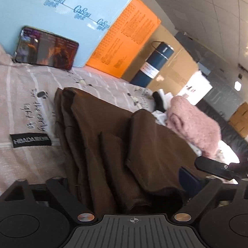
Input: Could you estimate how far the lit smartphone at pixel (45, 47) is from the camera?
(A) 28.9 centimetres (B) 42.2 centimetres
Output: (A) 28.9 centimetres
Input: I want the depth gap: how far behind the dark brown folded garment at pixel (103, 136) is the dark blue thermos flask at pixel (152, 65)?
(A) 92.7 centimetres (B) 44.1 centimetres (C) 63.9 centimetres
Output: (B) 44.1 centimetres
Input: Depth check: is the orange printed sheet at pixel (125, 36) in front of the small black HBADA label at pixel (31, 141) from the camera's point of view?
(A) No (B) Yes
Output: (A) No
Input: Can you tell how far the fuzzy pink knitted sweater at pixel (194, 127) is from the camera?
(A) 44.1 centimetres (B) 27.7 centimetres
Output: (A) 44.1 centimetres
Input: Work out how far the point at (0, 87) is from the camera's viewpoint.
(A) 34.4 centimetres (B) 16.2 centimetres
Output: (B) 16.2 centimetres
